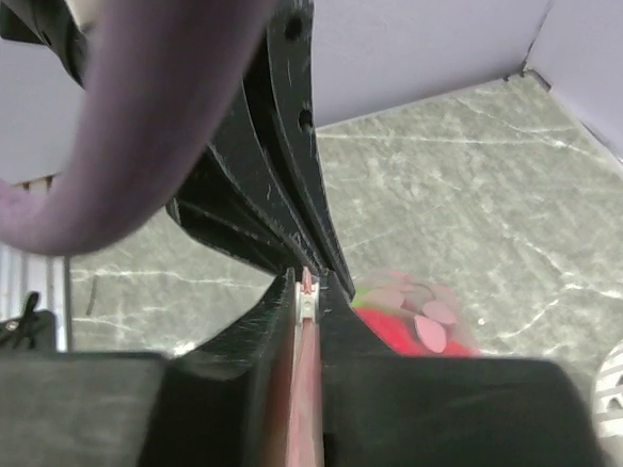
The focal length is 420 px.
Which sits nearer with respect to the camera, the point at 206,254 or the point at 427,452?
the point at 427,452

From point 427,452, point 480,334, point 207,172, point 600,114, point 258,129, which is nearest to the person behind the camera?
point 427,452

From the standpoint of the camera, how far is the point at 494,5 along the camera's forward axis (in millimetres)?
558

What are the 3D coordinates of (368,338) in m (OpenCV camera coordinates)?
(0.012, 0.022, 0.086)

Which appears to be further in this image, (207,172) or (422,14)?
(422,14)

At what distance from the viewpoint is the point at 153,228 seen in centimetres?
53.0

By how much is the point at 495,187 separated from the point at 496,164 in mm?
38

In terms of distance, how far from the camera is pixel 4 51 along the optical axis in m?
0.422

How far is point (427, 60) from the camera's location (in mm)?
601

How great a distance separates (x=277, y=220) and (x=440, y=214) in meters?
0.405

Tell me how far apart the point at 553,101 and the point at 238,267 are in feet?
1.702

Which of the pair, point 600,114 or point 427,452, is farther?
point 600,114

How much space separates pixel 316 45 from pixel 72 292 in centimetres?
41.9

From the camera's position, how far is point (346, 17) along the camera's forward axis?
50.4cm

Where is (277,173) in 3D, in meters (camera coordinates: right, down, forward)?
(-0.012, -0.022, 0.155)

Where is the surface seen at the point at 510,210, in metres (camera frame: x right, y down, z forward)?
(0.251, -0.029, 0.520)

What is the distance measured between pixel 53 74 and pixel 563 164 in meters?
0.634

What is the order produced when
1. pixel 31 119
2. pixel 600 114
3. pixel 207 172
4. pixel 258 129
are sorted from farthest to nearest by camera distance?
pixel 600 114
pixel 31 119
pixel 207 172
pixel 258 129

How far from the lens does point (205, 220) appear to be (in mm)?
189

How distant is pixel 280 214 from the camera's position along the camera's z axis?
0.513 feet

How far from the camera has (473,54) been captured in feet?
2.031

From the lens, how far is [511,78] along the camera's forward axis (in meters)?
0.639
